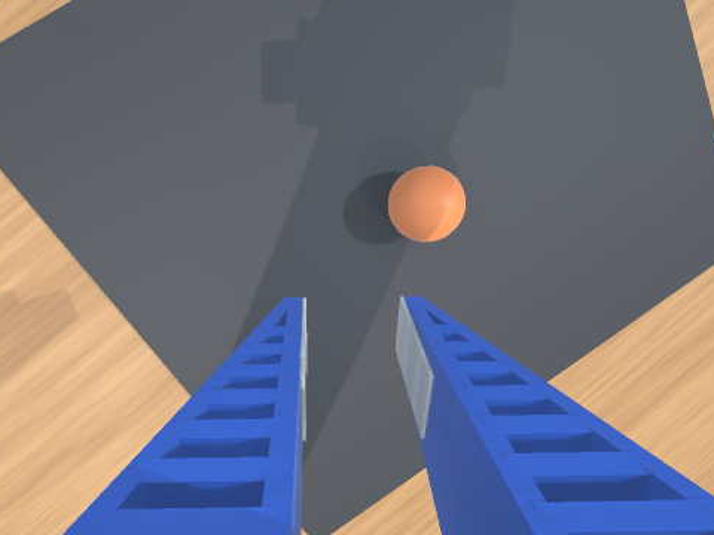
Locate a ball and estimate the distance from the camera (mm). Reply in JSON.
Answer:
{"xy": [426, 204], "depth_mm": 227}

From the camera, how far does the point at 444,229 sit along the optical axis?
0.236 meters

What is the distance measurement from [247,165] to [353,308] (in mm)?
109

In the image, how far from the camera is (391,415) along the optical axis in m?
0.300

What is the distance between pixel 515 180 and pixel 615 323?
0.472 feet

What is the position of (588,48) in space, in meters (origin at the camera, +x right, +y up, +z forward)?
(0.143, 0.137, 0.281)

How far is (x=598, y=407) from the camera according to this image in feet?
1.179

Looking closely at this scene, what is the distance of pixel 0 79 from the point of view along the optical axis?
19.0 cm

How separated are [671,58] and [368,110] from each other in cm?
21.2

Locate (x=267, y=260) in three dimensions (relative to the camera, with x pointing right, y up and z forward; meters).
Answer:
(-0.054, 0.004, 0.249)

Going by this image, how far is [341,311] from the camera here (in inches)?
10.67

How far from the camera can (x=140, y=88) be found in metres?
0.209

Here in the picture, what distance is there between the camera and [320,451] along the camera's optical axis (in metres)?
0.290

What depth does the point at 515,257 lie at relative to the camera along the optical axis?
11.84 inches
